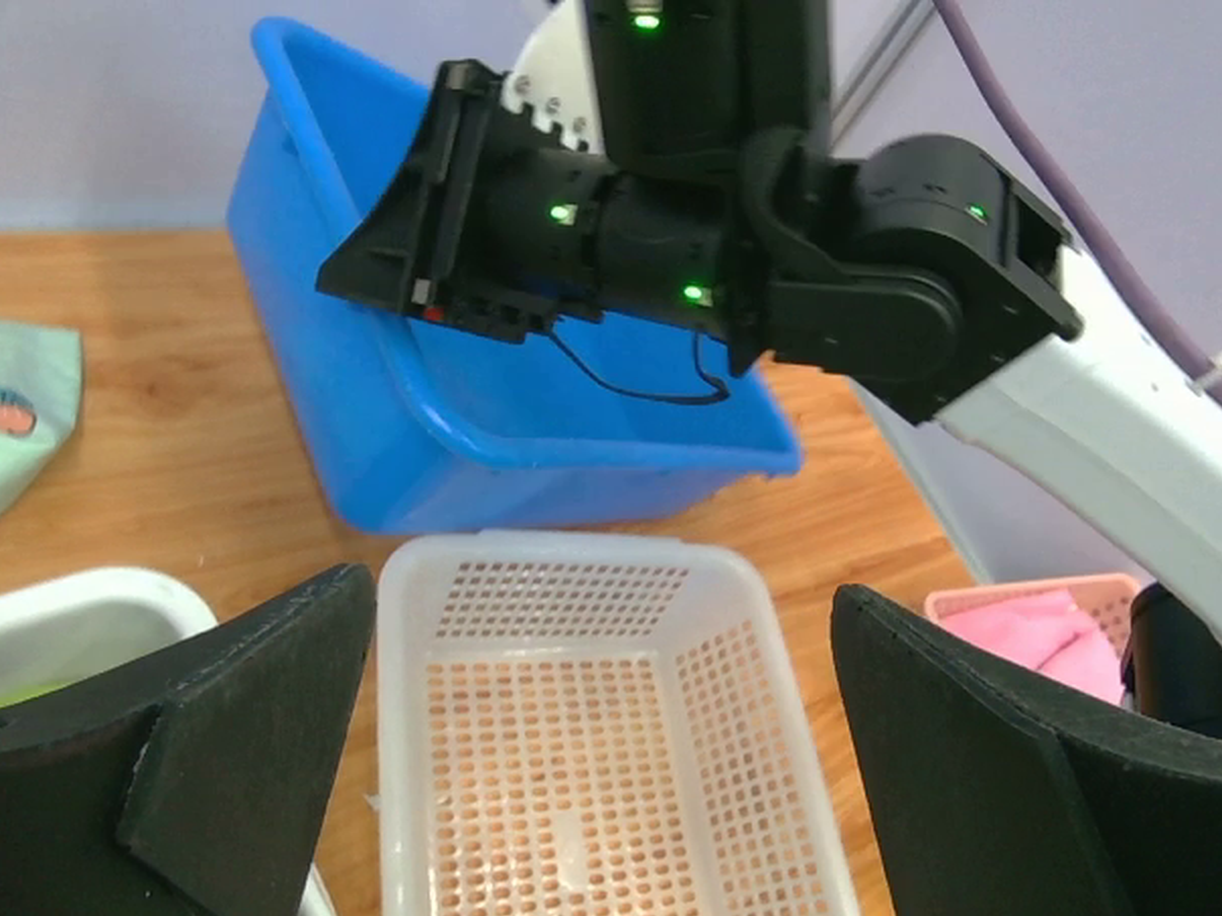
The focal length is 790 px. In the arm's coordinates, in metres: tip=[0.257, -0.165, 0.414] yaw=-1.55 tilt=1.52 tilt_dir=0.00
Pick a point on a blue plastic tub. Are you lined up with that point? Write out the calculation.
Blue plastic tub: pixel (434, 426)
Where the gripper would land, going straight down: (338, 907)
Gap right in the picture: about -0.021 m (measured in the arm's xy plane; from this camera angle, the point appears right of the landing spot)
Gap up in the picture: about 0.159 m
Picture right, in the arm's axes = (cos(yaw), sin(yaw)) = (cos(-1.55), sin(-1.55)) = (0.021, -1.000)
Picture up, in the arm's axes = (-sin(yaw), cos(yaw)) = (1.000, 0.021)
Move = gap right * picture right + gap up * picture up = -0.021 * (0.021, -1.000) + 0.159 * (1.000, 0.021) = (0.159, 0.024) m
Target = tip + move = (0.257, -0.165) + (0.159, 0.024) = (0.416, -0.141) m
Distance to move = sqrt(0.159^2 + 0.024^2) = 0.161 m
Lined up (within 0.02 m)? 0.161 >= 0.02, so no
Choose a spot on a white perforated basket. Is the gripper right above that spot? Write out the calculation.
White perforated basket: pixel (604, 799)
Where the gripper would land, going straight down: (338, 907)
Gap right in the picture: about 0.161 m
Gap up in the picture: about 0.081 m
Picture right, in the arm's axes = (cos(yaw), sin(yaw)) = (cos(-1.55), sin(-1.55)) = (0.021, -1.000)
Picture up, in the arm's axes = (-sin(yaw), cos(yaw)) = (1.000, 0.021)
Move = gap right * picture right + gap up * picture up = 0.161 * (0.021, -1.000) + 0.081 * (1.000, 0.021) = (0.084, -0.159) m
Target = tip + move = (0.257, -0.165) + (0.084, -0.159) = (0.341, -0.324) m
Distance to move = sqrt(0.084^2 + (-0.159)^2) = 0.180 m
Lined up (within 0.02 m)? 0.180 >= 0.02, so no
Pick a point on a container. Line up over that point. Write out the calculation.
Container: pixel (15, 647)
Where the gripper would land, going straight down: (338, 907)
Gap right in the picture: about -0.169 m
Gap up in the picture: about 0.070 m
Picture right, in the arm's axes = (cos(yaw), sin(yaw)) = (cos(-1.55), sin(-1.55)) = (0.021, -1.000)
Picture up, in the arm's axes = (-sin(yaw), cos(yaw)) = (1.000, 0.021)
Move = gap right * picture right + gap up * picture up = -0.169 * (0.021, -1.000) + 0.070 * (1.000, 0.021) = (0.066, 0.170) m
Target = tip + move = (0.257, -0.165) + (0.066, 0.170) = (0.323, 0.005) m
Distance to move = sqrt(0.066^2 + 0.170^2) = 0.182 m
Already lined up (within 0.02 m)? 0.182 >= 0.02, so no
